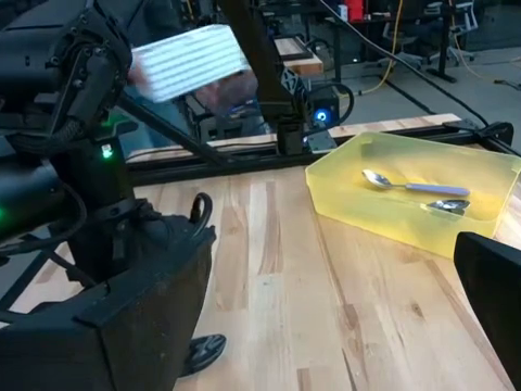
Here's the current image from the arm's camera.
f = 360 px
In the photo, the yellow bin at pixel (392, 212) is found to the right of the gripper.
The forward offset of the yellow bin from the gripper's fingertips along the gripper's axis is 30.3 centimeters.
